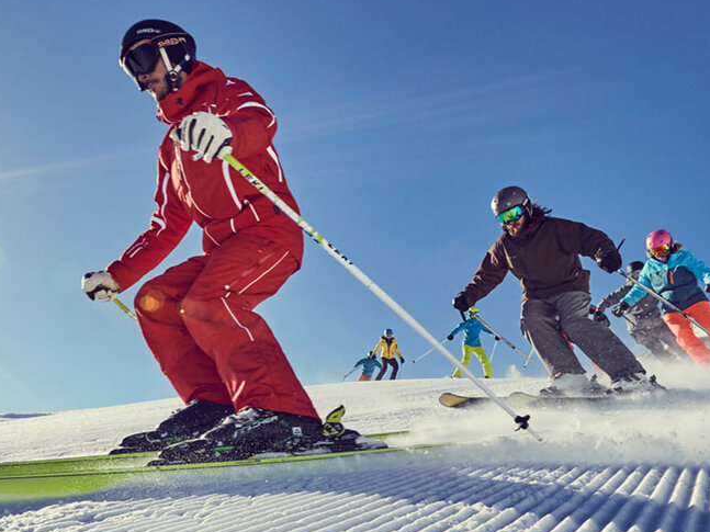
Operator: teleop here, will the white ski pole at (374, 290) fit between the pads at 0.023 ft open?
Robot: no
Operator: Does a 3.5 ft opening suffice to grasp the skier in red ski suit at (232, 246) across its width?
Robot: yes
Operator: How far into the scene is the skier in red ski suit at (232, 246), counting from the camera, in feet?
Robot: The skier in red ski suit at (232, 246) sits about 6.9 ft away.
Operator: If you stretched a string from the red ski pants at (224, 327) straight to the skier in red ski suit at (232, 246), how long would it be, in feet?
Robot: Just about 0.8 ft.
Operator: the red ski pants at (224, 327), width
(Unit: feet)
Robot: Around 1.5 ft, I'd say.
Operator: the red ski pants at (224, 327) or the green ski at (41, 483) nearer to camera
Robot: The green ski is closest.
